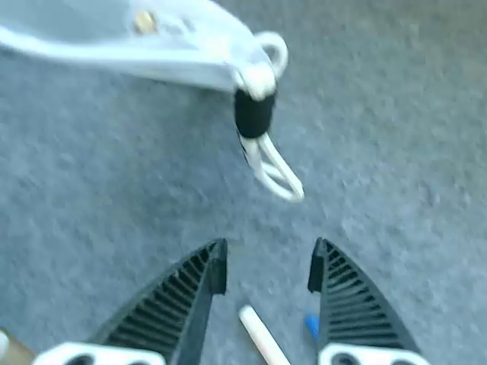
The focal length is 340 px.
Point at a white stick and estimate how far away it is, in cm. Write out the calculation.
Position in the image: (259, 334)
Edges: (254, 343), (270, 333)
Size in the image = sqrt((270 - 254)^2 + (343 - 333)^2) = 19 px
True size: about 1.3 cm
Depth = focal length * true size / size in the image = 340 * 1.3 / 19 = 23.3 cm
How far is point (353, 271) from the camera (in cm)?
10.7
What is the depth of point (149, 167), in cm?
28.8
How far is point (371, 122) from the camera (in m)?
0.296
